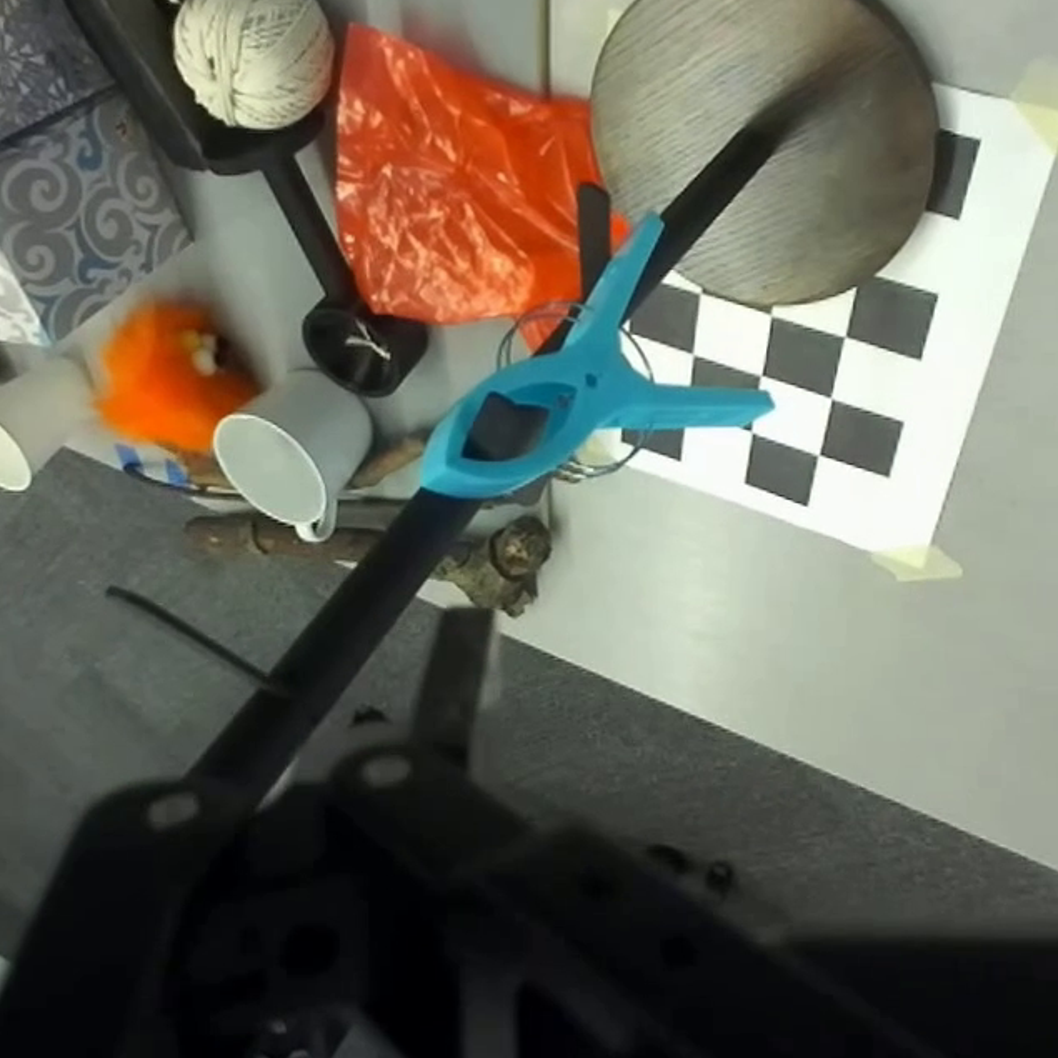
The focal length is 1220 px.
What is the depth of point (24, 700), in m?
3.74
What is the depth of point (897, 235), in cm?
57.4
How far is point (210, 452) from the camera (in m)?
0.88
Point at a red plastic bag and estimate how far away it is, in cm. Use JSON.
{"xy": [465, 157], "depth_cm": 64.9}
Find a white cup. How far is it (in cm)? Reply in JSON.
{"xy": [294, 440], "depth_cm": 79.4}
